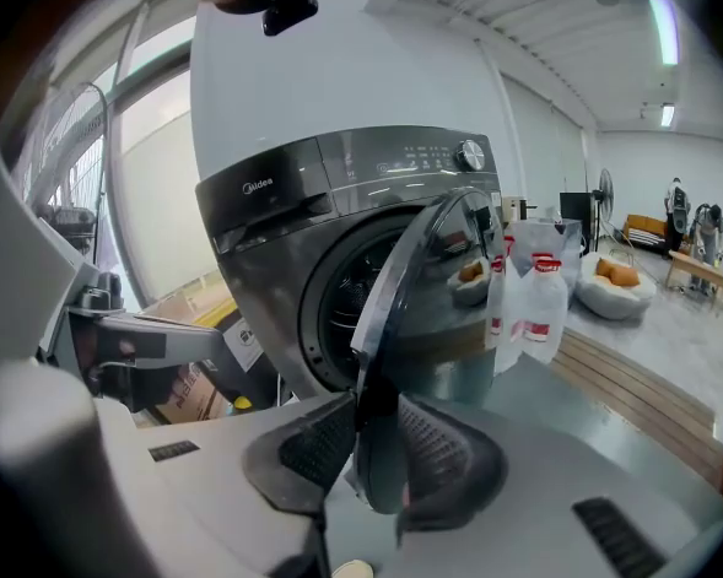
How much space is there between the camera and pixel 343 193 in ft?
0.884

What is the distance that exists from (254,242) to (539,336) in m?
1.131

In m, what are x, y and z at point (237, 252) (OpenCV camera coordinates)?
(-0.194, -0.059, 0.264)

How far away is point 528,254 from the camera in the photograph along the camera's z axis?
1.189 meters

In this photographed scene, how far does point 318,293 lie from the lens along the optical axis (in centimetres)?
30.9

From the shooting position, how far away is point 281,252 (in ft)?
0.907

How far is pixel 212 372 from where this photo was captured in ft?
2.466

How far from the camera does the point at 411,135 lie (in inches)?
10.62

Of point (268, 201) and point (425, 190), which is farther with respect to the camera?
point (425, 190)

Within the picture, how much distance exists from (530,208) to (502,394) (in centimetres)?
169.6

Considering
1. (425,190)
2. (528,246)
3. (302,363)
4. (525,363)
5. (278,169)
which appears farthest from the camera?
(528,246)

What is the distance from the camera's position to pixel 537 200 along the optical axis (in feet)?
5.795

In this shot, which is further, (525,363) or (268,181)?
(525,363)

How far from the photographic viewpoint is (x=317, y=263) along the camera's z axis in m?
0.292

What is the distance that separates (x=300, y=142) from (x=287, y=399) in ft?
3.385

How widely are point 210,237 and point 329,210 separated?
0.196 m

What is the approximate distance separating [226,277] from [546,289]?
3.605 ft

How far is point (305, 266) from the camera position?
0.289m

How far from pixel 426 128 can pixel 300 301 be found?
0.388 m

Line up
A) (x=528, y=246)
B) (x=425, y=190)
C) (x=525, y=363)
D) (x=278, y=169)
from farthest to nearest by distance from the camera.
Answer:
(x=528, y=246)
(x=525, y=363)
(x=425, y=190)
(x=278, y=169)

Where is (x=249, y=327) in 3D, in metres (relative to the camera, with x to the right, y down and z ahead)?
(-0.198, 0.065, 0.302)

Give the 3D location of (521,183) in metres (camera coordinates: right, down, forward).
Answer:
(1.578, -1.100, 1.362)

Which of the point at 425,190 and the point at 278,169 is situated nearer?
the point at 278,169
